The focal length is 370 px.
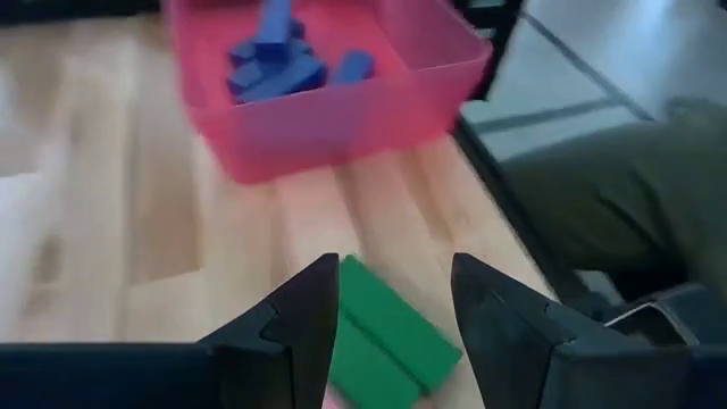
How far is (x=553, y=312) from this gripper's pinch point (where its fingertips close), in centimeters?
4.8

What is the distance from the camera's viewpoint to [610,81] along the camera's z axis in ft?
6.126

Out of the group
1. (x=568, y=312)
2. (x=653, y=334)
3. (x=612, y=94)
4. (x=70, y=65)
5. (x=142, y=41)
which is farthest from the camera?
(x=612, y=94)

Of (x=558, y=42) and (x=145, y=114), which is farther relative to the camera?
(x=558, y=42)

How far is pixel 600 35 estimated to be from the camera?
84.37 inches

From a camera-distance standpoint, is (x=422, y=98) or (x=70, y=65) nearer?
(x=422, y=98)

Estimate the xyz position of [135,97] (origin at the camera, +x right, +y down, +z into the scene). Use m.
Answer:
(-0.180, -0.086, 0.285)

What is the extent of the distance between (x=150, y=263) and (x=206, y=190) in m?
0.056

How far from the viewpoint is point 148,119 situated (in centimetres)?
27.0

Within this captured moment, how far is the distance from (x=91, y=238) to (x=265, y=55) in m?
0.177

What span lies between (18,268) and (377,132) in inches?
8.50

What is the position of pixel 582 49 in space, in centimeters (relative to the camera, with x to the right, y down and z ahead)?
(120.7, -88.3, 203.4)

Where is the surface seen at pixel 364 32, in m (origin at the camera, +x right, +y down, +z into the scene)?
(-0.002, -0.170, 0.356)

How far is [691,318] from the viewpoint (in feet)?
0.471

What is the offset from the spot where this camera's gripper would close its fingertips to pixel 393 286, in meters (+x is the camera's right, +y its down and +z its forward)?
(0.005, 0.025, 0.093)

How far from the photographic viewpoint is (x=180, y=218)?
221mm

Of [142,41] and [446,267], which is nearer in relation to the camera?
[446,267]

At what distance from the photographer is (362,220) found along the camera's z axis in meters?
0.228

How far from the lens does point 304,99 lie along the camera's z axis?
0.628 feet

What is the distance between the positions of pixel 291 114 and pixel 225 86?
0.426 ft

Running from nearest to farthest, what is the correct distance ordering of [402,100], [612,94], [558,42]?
[402,100] < [612,94] < [558,42]

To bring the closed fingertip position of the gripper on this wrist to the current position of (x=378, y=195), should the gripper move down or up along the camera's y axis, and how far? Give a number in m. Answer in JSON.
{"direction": "up", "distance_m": 0.027}

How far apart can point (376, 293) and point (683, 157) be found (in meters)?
0.451

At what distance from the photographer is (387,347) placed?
17.0cm

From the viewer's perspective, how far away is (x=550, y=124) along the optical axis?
163.4 centimetres

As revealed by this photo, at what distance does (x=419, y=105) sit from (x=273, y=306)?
185 millimetres

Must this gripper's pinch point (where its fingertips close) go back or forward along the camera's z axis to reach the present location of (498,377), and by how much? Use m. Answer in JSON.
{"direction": "back", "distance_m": 0.031}
